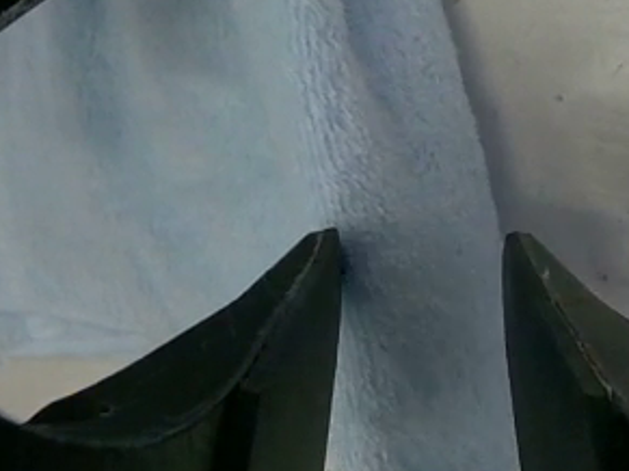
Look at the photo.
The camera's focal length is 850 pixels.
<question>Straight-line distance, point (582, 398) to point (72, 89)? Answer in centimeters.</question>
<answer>21.6 centimetres</answer>
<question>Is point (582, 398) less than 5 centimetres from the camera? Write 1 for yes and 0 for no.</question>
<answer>0</answer>
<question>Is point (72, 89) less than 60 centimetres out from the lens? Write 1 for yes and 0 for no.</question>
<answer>1</answer>
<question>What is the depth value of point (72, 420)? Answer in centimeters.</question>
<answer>7.7 centimetres</answer>
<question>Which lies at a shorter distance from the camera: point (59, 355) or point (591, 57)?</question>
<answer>point (591, 57)</answer>
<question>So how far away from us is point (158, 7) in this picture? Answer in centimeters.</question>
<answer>21.9 centimetres</answer>
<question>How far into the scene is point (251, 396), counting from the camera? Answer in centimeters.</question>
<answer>8.2 centimetres</answer>
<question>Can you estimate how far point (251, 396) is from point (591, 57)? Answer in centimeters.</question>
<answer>10.4 centimetres</answer>
